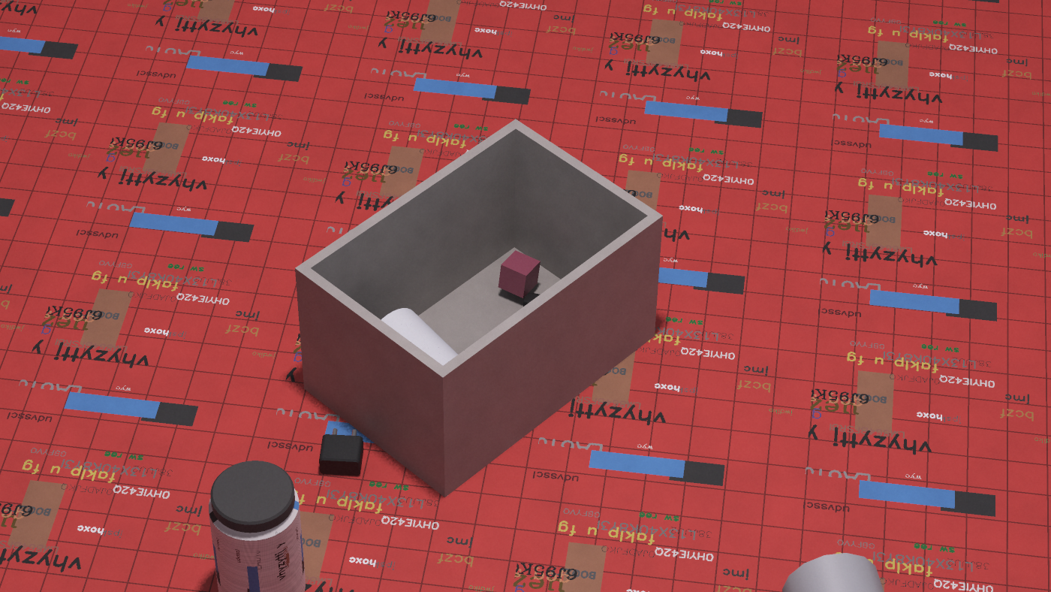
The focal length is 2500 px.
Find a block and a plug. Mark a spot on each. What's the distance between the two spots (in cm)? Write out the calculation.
Block: at (519, 273), depth ≈ 254.5 cm
Plug: at (341, 454), depth ≈ 240.1 cm
Difference across the image ≈ 24.4 cm
Depth difference = 254.5 - 240.1 = 14.4 cm
Straight-line distance = √(difference across the image² + depth difference²) = √(24.4² + 14.4²) = 28.3 cm
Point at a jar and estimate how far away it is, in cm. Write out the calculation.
Pixel: (257, 530)
Edge pixels: (211, 531), (300, 524)
Size in pixels = √((300 - 211)² + (531 - 524)²) = 89 px
True size ≈ 8.0 cm
Depth = focal length · true size / size in pixels = 2500 · 8.0 / 89 = 224.7 cm
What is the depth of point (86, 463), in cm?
242.0
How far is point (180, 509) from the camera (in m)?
2.381
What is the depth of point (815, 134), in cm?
276.5
